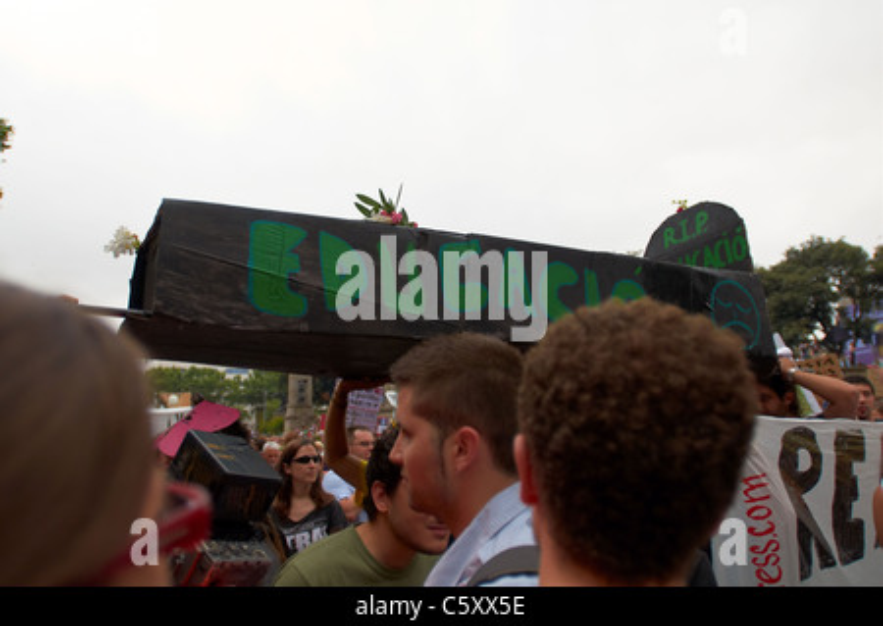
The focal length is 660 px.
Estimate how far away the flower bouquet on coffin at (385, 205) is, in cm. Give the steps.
Opposite edges: (355, 194), (417, 225)
True span ≈ 33.8 cm
Span in the image = √((417 − 355)² + (225 − 194)²) = 69 px
Distance from the camera = focal length × true span ÷ span in the image = 660 × 33.8 ÷ 69 = 323.3 cm
